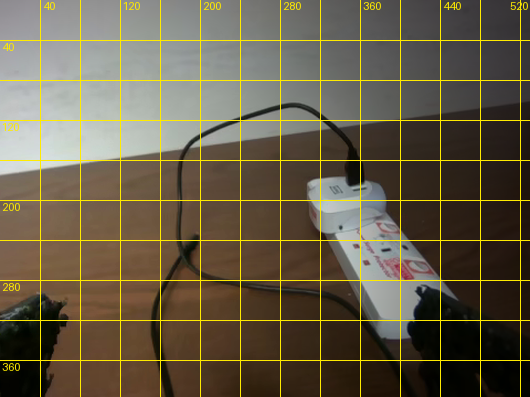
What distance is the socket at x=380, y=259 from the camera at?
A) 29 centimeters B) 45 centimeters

A

